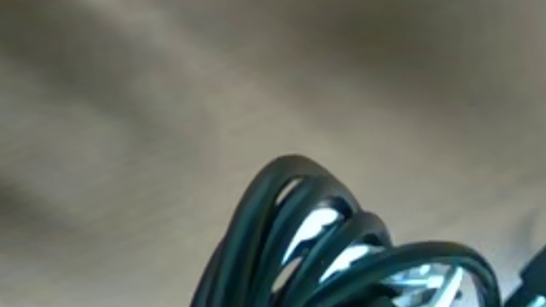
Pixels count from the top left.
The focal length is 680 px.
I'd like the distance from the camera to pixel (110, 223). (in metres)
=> approx. 0.259 metres
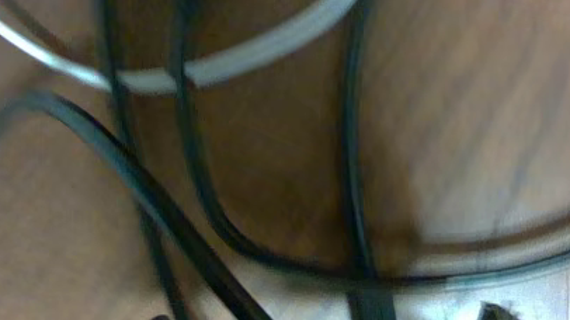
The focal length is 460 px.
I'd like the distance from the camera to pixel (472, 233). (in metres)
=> approx. 0.117 metres
